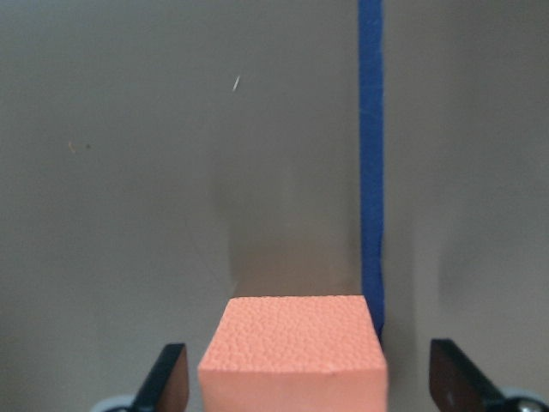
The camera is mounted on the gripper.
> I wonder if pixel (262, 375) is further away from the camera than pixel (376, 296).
No.
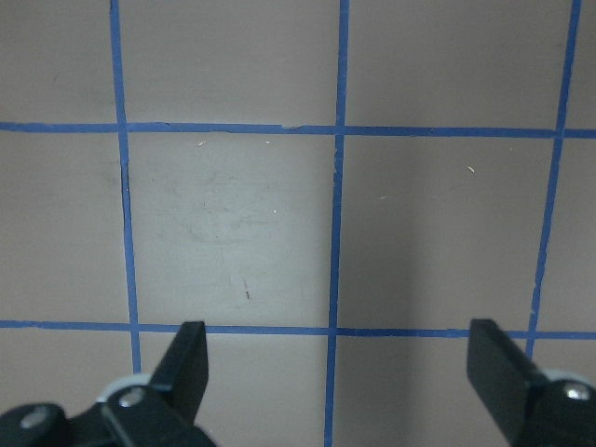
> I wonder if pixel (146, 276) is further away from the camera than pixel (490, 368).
Yes.
